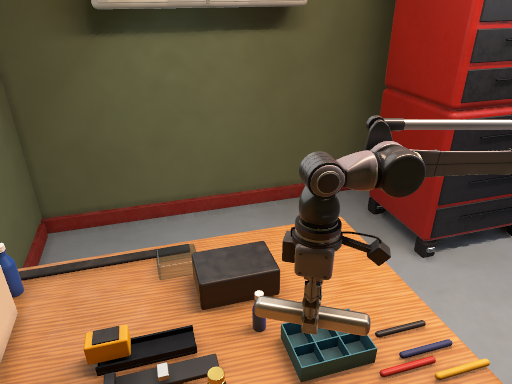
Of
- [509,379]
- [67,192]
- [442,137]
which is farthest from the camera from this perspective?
[67,192]

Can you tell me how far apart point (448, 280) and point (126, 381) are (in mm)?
2050

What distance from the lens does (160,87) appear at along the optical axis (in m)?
2.637

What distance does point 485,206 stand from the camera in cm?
243.5

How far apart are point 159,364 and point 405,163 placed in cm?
67.6

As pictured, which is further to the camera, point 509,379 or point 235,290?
point 509,379

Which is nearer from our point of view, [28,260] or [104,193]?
[28,260]

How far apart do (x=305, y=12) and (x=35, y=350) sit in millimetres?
2538

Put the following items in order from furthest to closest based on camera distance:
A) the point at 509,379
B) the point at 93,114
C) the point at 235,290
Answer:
the point at 93,114, the point at 509,379, the point at 235,290

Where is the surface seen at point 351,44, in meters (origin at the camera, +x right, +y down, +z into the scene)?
(0.702, -1.084, 2.885)

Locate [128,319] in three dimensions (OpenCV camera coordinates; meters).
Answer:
(-0.328, 0.328, 1.009)

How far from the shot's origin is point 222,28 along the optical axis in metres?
2.587

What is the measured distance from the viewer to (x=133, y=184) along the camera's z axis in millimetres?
2875

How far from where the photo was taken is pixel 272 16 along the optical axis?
2643 millimetres

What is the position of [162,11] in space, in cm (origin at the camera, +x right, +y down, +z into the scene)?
(-58.2, -112.4, 244.5)

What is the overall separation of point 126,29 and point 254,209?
1.544 meters

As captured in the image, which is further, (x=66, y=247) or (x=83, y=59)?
(x=66, y=247)

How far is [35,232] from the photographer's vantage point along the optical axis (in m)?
2.603

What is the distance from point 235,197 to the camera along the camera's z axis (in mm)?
3106

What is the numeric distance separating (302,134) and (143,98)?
1222 millimetres

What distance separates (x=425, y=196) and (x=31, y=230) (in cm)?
248.4

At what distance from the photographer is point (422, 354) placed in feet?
2.967

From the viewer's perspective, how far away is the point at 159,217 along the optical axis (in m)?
2.995
